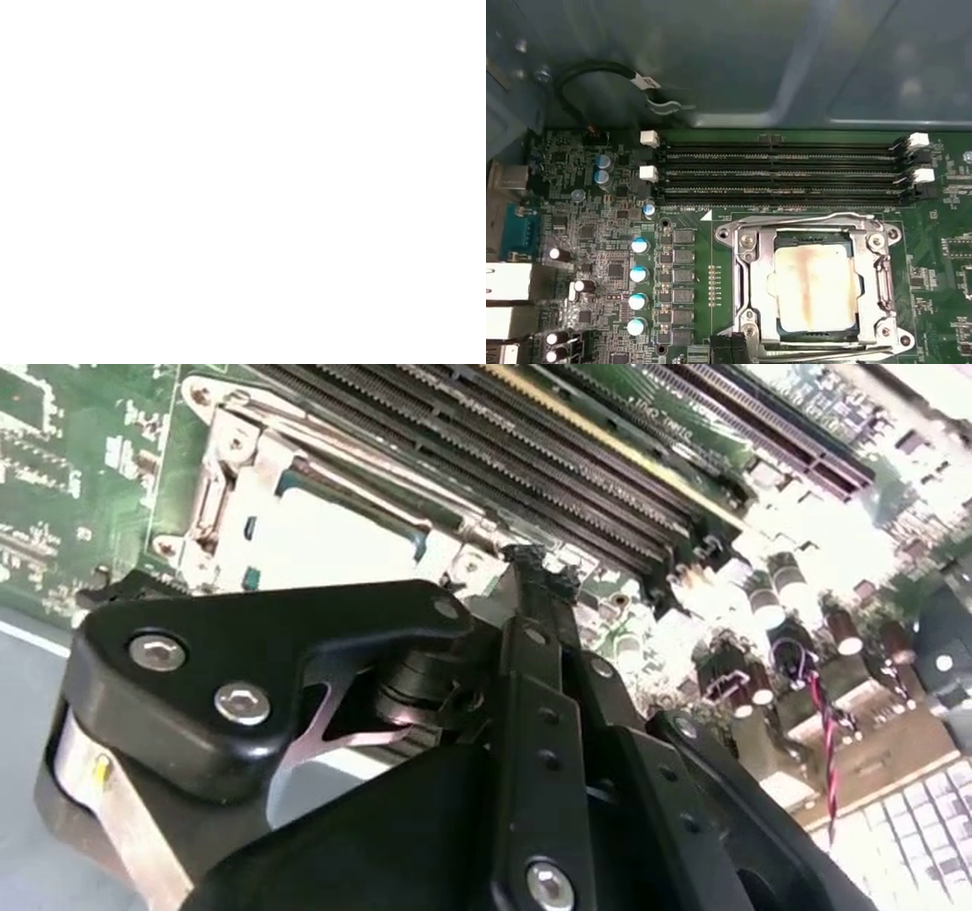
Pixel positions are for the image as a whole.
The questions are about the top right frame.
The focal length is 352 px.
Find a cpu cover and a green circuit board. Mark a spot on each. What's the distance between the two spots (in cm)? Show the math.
Cpu cover: at (759, 272), depth ≈ 18.2 cm
Green circuit board: at (694, 290), depth ≈ 18.4 cm
Gap in the image plane ≈ 3.5 cm
Depth gap = 18.4 - 18.2 = 0.2 cm
Straight-line distance = sqrt(gap in the image plane^2 + depth gap^2) = sqrt(3.5^2 + 0.2^2) = 3.5 cm
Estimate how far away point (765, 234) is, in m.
0.186
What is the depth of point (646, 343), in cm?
18.0
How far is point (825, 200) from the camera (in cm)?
19.6
